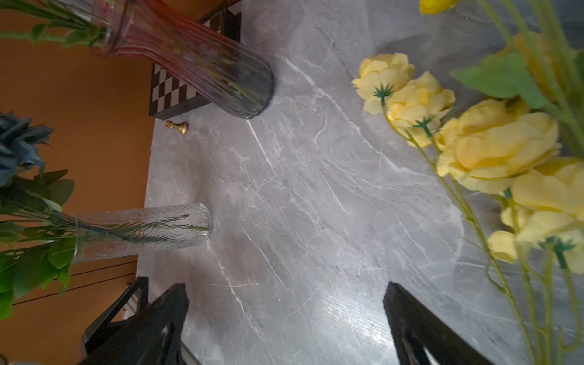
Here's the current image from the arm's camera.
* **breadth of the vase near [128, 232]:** 7.1 centimetres
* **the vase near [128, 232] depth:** 32.7 centimetres
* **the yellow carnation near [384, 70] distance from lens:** 21.0 centimetres
